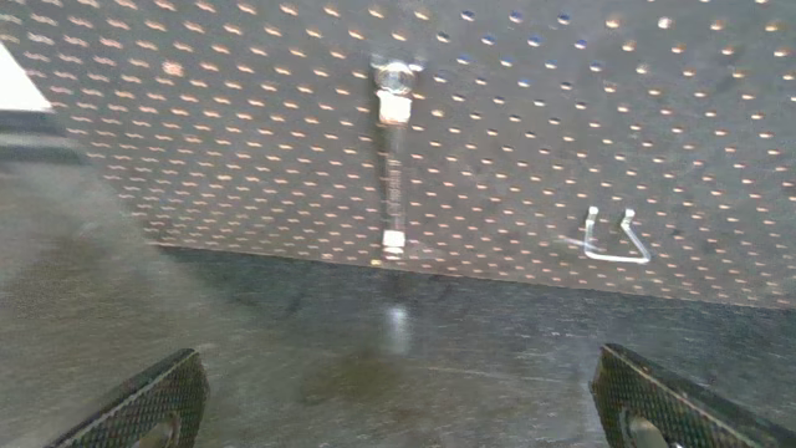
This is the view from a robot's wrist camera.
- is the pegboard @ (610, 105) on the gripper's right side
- yes
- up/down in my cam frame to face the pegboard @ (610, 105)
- up
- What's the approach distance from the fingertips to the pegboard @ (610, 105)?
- 7.7 inches
